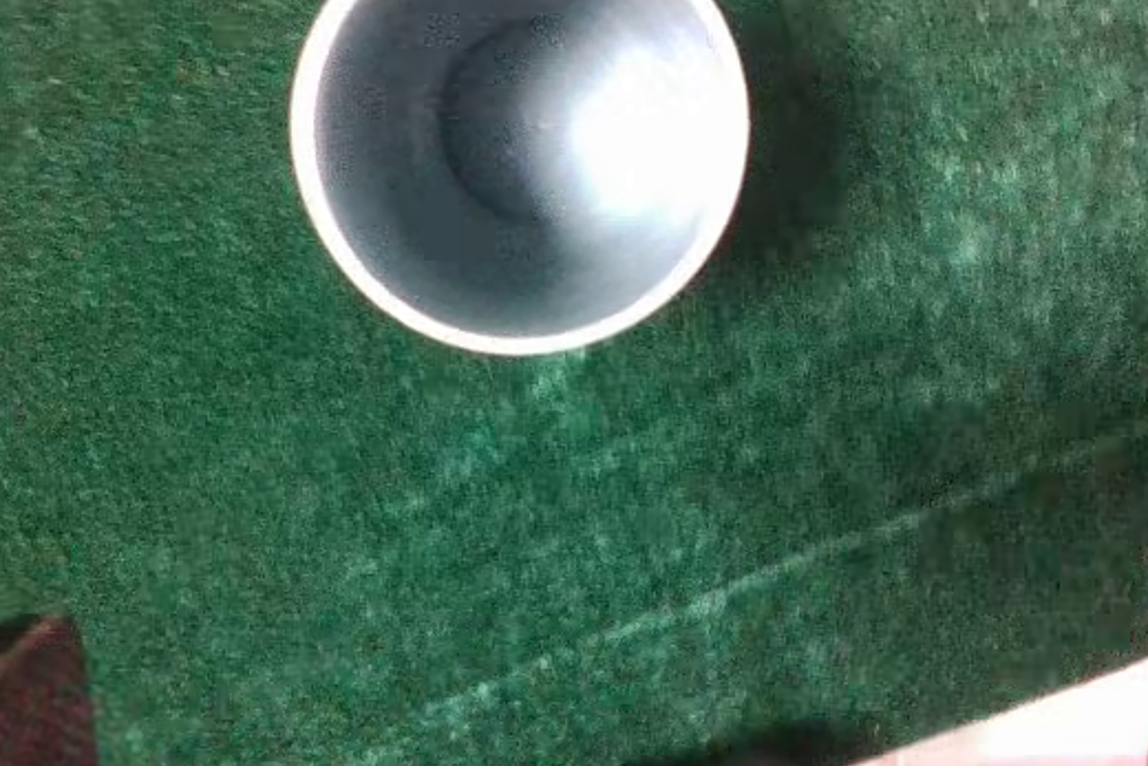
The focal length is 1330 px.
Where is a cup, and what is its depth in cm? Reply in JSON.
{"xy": [517, 96], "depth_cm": 31.3}
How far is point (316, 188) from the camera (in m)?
0.214
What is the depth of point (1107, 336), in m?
0.328
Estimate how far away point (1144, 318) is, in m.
0.327
